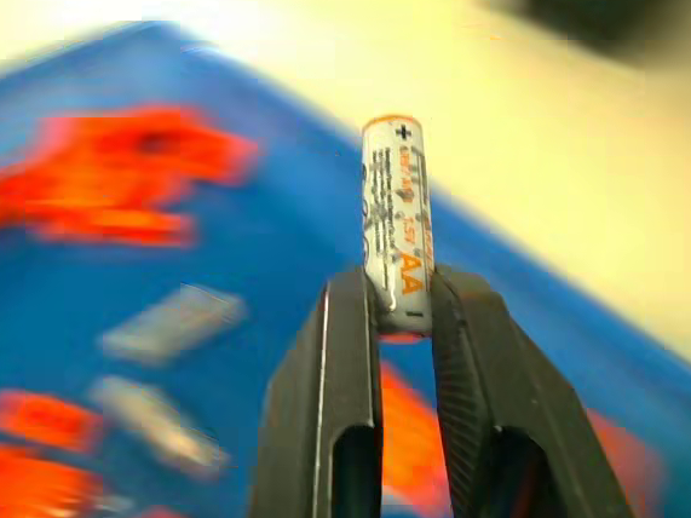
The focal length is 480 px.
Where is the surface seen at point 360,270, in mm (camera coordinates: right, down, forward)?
(3, 2, 91)

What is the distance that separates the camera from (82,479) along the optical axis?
14.6 centimetres

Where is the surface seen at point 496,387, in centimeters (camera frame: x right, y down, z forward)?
(2.0, 1.7, 6.3)

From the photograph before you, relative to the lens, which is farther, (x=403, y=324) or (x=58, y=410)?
(x=58, y=410)

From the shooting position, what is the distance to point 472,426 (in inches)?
2.50

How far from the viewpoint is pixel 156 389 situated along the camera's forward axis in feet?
0.543

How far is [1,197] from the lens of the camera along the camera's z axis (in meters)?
0.209

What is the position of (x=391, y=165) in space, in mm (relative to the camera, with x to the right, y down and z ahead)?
(10, -21, 109)

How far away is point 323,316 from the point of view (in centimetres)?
7.5

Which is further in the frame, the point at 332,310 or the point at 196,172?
the point at 196,172

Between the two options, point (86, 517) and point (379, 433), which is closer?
point (379, 433)

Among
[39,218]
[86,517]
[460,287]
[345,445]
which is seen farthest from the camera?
[39,218]

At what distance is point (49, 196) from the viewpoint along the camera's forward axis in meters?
0.211

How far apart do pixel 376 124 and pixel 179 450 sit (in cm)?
11.9

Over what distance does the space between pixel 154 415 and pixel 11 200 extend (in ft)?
0.420

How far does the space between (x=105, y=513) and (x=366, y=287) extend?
118mm

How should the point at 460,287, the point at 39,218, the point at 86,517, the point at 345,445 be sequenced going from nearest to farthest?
the point at 345,445
the point at 460,287
the point at 86,517
the point at 39,218

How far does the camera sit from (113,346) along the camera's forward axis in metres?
0.175

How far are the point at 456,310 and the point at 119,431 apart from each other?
0.434 feet

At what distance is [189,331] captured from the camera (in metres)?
0.179

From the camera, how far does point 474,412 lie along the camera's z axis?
0.063 meters

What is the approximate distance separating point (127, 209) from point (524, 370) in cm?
19.2

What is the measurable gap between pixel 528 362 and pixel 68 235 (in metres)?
0.201
